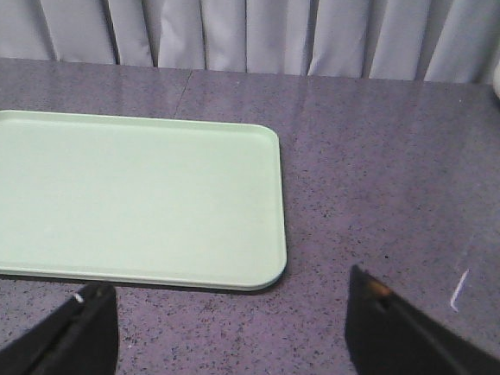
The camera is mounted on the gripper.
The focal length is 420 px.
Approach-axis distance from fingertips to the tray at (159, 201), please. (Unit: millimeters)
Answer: 296 mm.
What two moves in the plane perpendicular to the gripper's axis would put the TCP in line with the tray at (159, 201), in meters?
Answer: Left by 0.067 m, down by 0.085 m.
